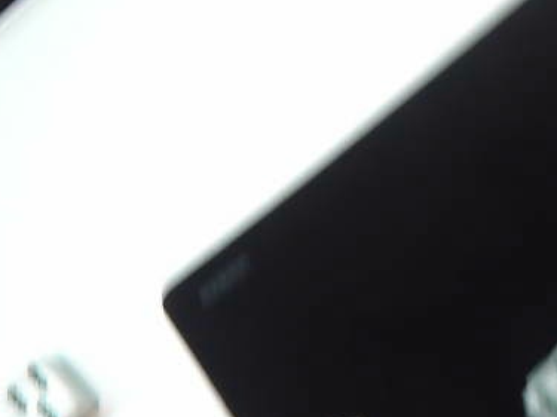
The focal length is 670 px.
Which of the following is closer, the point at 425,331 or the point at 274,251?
the point at 425,331

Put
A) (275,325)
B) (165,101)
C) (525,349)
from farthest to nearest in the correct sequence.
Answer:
(165,101) → (275,325) → (525,349)

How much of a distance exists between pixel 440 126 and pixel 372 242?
0.085 m

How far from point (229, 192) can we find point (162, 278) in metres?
0.069

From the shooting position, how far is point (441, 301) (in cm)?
38.3

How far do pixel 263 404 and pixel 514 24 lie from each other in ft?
0.921

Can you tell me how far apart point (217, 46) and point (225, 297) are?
6.96 inches

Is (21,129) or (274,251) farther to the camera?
(21,129)

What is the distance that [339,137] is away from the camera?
433 mm

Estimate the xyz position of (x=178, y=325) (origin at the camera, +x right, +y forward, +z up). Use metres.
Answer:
(-0.061, 0.430, -0.073)

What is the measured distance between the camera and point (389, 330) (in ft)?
1.274

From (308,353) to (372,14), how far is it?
22.7 cm

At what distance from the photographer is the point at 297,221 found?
1.392 feet

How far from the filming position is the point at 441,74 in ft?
1.379

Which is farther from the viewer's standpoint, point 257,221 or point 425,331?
point 257,221

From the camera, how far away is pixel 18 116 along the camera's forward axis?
1.687 feet

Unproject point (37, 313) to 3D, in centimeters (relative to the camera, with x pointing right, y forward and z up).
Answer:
(-15.4, 46.5, -6.8)

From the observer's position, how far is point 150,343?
0.434 metres

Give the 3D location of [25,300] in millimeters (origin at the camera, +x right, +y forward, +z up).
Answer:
(-163, 470, -60)

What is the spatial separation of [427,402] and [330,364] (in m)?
0.060

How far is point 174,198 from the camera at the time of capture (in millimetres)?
458

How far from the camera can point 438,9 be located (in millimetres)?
434

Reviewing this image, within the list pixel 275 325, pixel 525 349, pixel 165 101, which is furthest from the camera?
pixel 165 101
